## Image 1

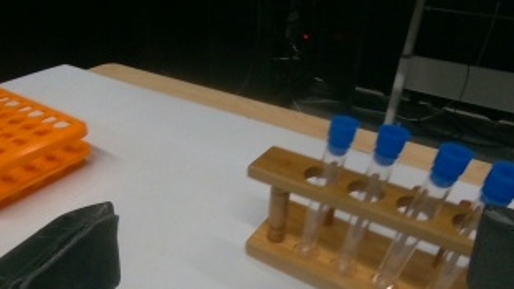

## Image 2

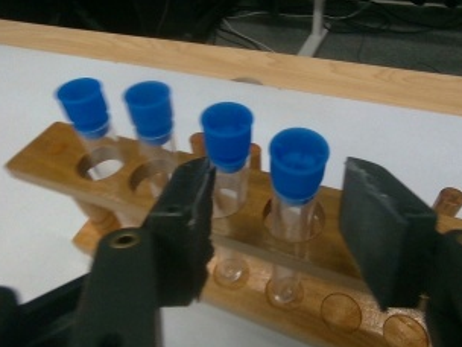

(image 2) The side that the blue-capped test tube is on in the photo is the left.
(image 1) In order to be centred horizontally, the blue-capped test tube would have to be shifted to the left.
